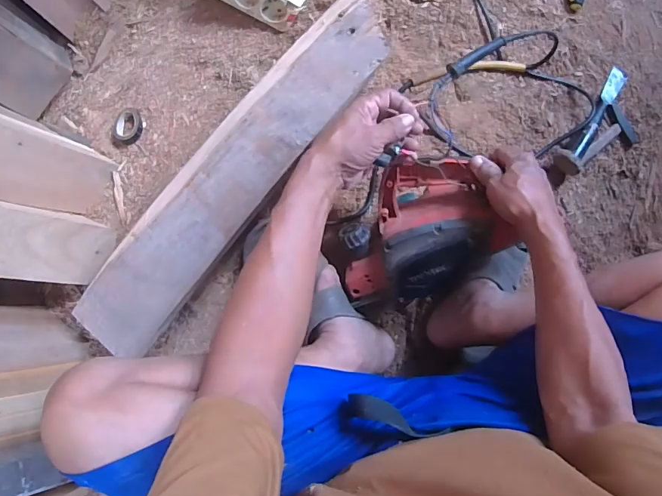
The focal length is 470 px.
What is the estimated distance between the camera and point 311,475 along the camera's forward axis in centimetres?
41.0

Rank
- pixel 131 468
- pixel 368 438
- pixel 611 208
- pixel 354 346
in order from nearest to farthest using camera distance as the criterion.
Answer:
pixel 131 468 → pixel 368 438 → pixel 354 346 → pixel 611 208

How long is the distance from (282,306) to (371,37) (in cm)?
36.0

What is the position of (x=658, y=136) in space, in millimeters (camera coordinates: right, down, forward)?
(580, -181, 662)

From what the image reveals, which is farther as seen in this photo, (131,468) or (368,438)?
(368,438)

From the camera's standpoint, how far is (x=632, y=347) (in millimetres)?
363

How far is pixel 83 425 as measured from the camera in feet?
1.14

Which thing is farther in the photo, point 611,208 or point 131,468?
point 611,208

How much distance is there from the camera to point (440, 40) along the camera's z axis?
634mm

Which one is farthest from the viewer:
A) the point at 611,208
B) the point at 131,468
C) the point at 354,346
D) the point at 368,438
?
the point at 611,208

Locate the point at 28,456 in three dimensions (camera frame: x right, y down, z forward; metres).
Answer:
(-0.429, 0.310, 0.508)

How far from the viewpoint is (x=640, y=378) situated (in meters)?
0.36

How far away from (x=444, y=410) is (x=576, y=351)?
14.0 centimetres

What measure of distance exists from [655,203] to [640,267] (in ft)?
1.24

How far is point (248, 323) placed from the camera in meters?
0.41

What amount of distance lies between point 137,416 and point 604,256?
70.4 centimetres

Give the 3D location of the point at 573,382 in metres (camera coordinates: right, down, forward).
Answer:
(0.213, 0.129, 0.369)

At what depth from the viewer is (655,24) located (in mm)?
644

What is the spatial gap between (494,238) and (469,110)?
222 mm

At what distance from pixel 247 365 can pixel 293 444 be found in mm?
104

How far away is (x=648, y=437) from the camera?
282mm

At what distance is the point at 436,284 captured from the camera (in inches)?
22.20

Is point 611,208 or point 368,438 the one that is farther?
point 611,208
